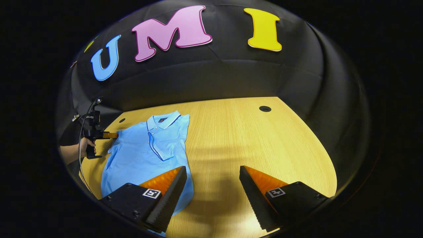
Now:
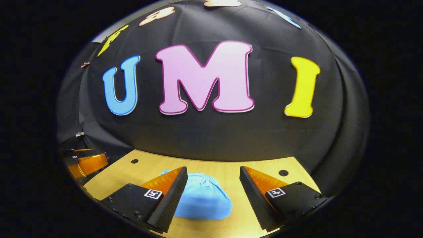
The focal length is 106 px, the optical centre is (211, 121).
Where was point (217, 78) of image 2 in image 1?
[177, 28]
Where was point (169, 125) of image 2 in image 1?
[145, 72]
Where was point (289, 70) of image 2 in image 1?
[244, 16]
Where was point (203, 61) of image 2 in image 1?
[165, 22]
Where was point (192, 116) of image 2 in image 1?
[161, 59]
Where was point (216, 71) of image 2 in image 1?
[176, 24]
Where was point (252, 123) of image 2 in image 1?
[214, 55]
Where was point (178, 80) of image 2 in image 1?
[148, 36]
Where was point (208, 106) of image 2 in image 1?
[171, 46]
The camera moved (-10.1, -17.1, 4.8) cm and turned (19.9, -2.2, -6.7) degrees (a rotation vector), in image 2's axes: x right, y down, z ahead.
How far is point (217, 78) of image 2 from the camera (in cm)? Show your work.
In image 1: (177, 28)
Lens distortion: too large to triangulate
Depth by eye ≈ 32.8 cm
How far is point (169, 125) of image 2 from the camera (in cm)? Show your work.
In image 1: (145, 72)
Lens distortion: too large to triangulate
Depth by eye ≈ 42.9 cm
